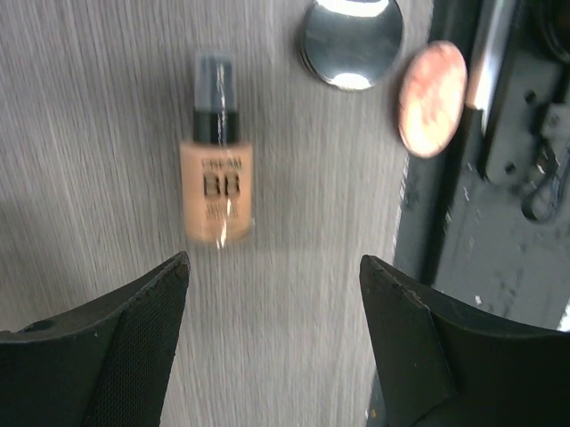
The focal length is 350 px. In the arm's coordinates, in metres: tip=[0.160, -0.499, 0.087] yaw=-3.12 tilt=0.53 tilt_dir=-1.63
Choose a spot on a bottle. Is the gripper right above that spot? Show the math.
Bottle: pixel (216, 160)
Where the gripper would land: (274, 206)
Gap right in the picture ≈ -0.027 m
Gap up in the picture ≈ 0.036 m
Picture right, in the arm's axes = (cos(yaw), sin(yaw)) = (cos(-3.12), sin(-3.12)) = (-1.000, -0.022)
Picture up, in the arm's axes = (-sin(yaw), cos(yaw)) = (0.022, -1.000)
Move = gap right × picture right + gap up × picture up = -0.027 × (-1.000, -0.022) + 0.036 × (0.022, -1.000) = (0.028, -0.035) m
Goal = tip + move = (0.160, -0.499) + (0.028, -0.035) = (0.188, -0.534) m
Distance to move = √(0.028² + (-0.035)²) = 0.045 m
Lined up (within 0.02 m)? 0.045 ≥ 0.02, so no
